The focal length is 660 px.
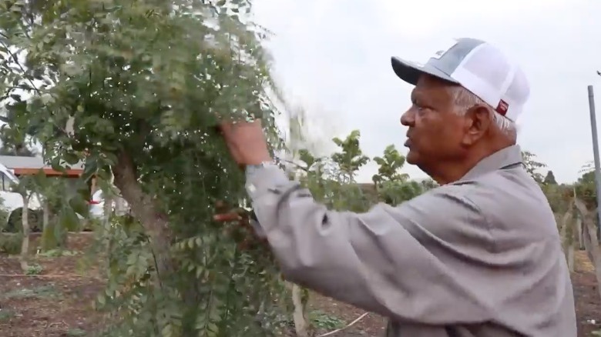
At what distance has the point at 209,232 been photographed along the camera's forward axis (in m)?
1.65

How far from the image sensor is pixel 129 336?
1.80 metres

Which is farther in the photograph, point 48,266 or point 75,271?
point 48,266

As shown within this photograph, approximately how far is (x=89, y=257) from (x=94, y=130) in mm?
425

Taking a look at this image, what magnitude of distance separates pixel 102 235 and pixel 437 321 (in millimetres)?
994

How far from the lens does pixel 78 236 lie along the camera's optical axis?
184 centimetres

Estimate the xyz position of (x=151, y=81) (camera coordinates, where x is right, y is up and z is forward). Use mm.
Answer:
(-352, 207, 1561)

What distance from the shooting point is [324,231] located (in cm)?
122

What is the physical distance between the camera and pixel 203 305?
1.69 meters

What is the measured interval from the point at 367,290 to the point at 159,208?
0.70 meters

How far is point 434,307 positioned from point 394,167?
159 inches

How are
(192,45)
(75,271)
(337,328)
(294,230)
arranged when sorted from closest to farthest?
(294,230), (192,45), (75,271), (337,328)

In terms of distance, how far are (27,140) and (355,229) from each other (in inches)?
37.5

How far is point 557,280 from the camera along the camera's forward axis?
1.49 metres

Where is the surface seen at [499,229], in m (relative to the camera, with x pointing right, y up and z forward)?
(0.41, -0.13, 1.35)

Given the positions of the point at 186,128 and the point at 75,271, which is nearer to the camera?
the point at 186,128

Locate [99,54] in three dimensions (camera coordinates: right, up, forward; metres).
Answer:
(-0.49, 0.28, 1.60)

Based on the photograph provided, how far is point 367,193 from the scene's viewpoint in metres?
2.58

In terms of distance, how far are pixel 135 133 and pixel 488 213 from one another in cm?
91

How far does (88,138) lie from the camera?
1.66m

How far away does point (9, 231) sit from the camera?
1060cm

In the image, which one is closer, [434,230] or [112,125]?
[434,230]

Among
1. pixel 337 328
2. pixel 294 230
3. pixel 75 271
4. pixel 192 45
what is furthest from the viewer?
pixel 337 328
